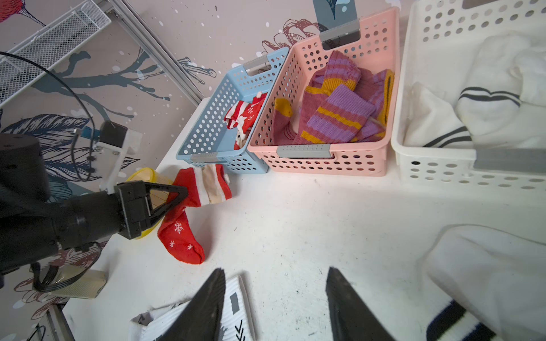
Measured along the approach axis, the fingertips are short of the Santa sock @ x=205, y=181 by twenty-four centimetres.
The fingertips would draw even with the pink basket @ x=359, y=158 after a forward move of seventeen centimetres.
